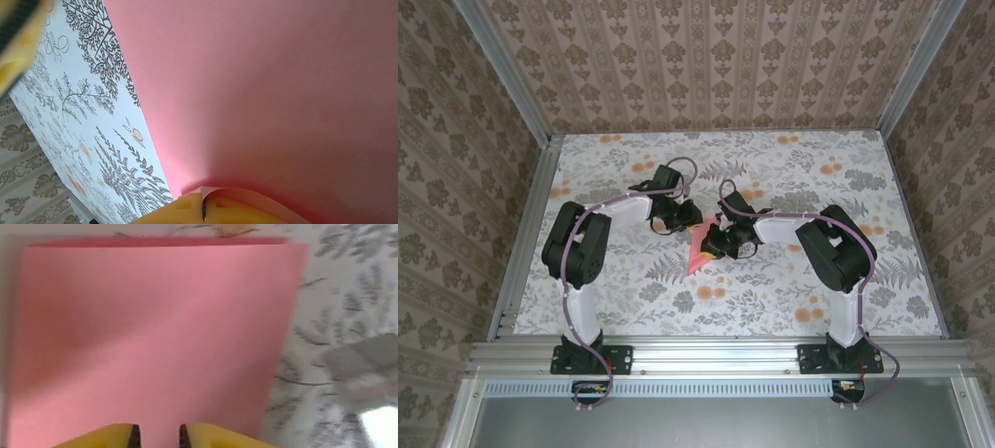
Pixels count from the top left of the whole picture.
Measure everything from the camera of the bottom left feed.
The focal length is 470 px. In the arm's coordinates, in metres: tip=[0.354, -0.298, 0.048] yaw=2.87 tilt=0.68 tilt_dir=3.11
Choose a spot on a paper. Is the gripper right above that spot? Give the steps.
Paper: at (153, 332)
Going straight down, the gripper lands at: (82, 380)
Error right in the picture ≈ 0.022 m
Error up in the picture ≈ 0.007 m
Picture right, in the arm's axes = (cos(yaw), sin(yaw)) = (cos(2.87), sin(2.87)) = (-0.963, 0.268)
Picture up, in the arm's axes = (-sin(yaw), cos(yaw)) = (-0.268, -0.963)
Move = error right × picture right + error up × picture up = 0.022 × (-0.963, 0.268) + 0.007 × (-0.268, -0.963) = (-0.023, -0.001) m
New position = tip + move = (0.354, -0.298) + (-0.023, -0.001) = (0.331, -0.299) m
Distance to move = √((-0.023)² + (-0.001)²) = 0.023 m
Lined up (within 0.02 m)? 0.023 ≥ 0.02, so no
